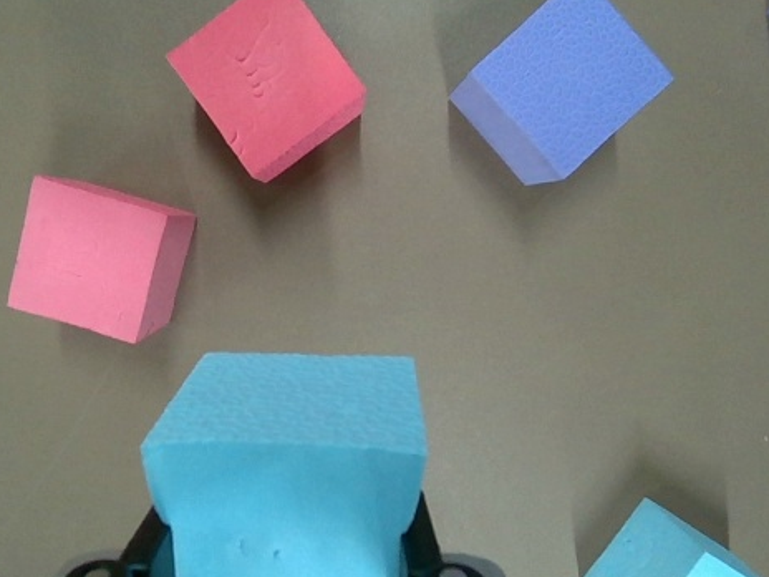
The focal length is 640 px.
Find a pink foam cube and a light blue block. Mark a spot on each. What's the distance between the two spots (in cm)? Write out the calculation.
Pink foam cube: at (262, 67), depth ≈ 26.4 cm
Light blue block: at (570, 75), depth ≈ 26.2 cm
Offset in the image plane ≈ 12.7 cm
Depth offset = 26.4 - 26.2 = 0.2 cm
Distance = √(offset in the image plane² + depth offset²) = √(12.7² + 0.2²) = 12.7 cm
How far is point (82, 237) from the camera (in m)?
0.277
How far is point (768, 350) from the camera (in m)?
0.339
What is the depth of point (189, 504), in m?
0.140
